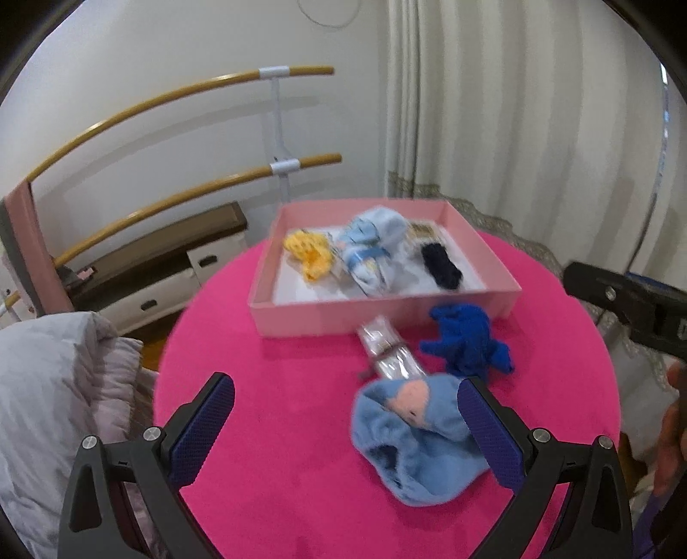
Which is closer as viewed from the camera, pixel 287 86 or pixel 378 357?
pixel 378 357

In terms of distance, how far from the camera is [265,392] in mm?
251

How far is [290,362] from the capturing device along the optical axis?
0.28 meters

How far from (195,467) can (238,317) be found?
0.903 ft

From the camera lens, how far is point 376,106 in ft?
4.70

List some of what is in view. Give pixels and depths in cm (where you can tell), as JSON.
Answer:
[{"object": "low cabinet", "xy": [164, 267], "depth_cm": 114.8}, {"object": "clear packet", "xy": [389, 354]}, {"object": "pink box", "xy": [389, 311], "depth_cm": 29.0}, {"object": "yellow scrunchie", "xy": [309, 253], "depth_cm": 36.9}, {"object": "light blue fleece cap", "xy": [417, 439]}]

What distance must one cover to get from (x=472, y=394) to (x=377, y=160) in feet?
6.34

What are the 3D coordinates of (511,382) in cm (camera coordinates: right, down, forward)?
(17.9, 8.4, 24.3)

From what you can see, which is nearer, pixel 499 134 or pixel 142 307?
pixel 499 134

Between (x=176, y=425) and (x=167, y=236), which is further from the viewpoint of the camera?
(x=167, y=236)

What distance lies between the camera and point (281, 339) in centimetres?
29.9

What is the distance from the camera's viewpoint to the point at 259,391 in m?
0.25

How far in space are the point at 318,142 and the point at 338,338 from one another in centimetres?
154.8

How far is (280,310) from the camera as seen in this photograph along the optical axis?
279mm

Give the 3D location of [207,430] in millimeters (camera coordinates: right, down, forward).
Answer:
(-49, 45, 81)

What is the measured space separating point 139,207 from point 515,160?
1.90m

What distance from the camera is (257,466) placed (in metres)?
0.20

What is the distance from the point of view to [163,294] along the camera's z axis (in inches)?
45.69
